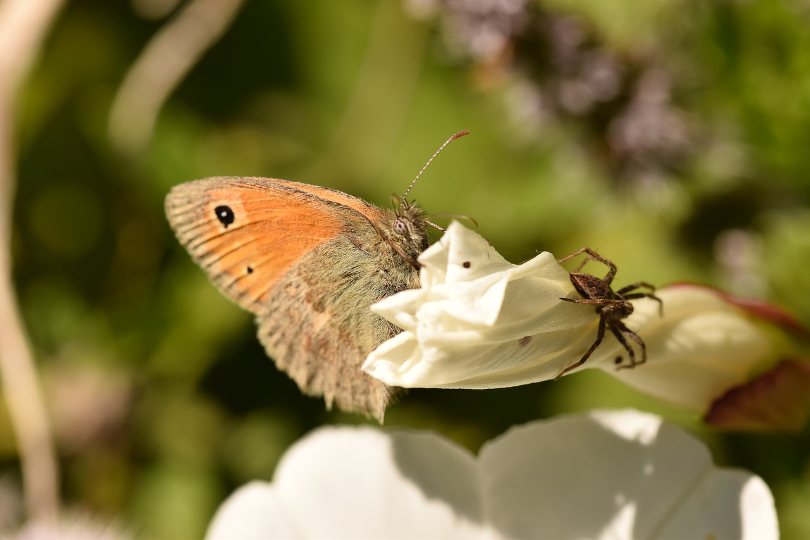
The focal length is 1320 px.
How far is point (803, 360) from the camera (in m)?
0.10
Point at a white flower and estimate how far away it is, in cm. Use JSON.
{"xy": [554, 332], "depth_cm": 9.3}
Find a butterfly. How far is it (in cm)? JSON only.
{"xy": [306, 272], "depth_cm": 11.1}
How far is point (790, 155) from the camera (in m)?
0.12
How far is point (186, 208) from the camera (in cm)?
11.0
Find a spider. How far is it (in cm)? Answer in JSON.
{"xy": [608, 306], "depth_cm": 9.3}
